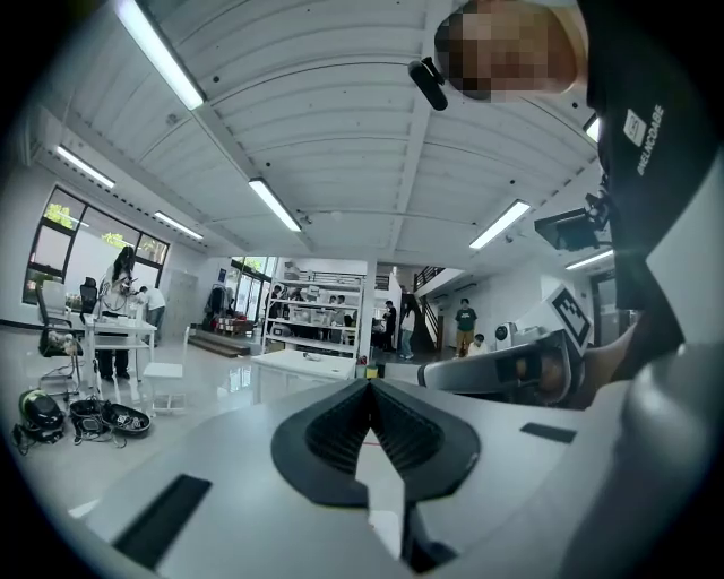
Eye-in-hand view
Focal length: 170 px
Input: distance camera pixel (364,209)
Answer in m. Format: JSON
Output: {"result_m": 2.444}
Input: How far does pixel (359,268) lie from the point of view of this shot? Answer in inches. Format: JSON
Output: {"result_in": 223.1}
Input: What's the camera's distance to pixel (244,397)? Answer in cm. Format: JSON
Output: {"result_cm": 169.9}
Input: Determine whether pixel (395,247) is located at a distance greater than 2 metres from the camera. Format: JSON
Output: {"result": true}
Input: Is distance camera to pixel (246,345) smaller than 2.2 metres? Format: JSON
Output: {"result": false}
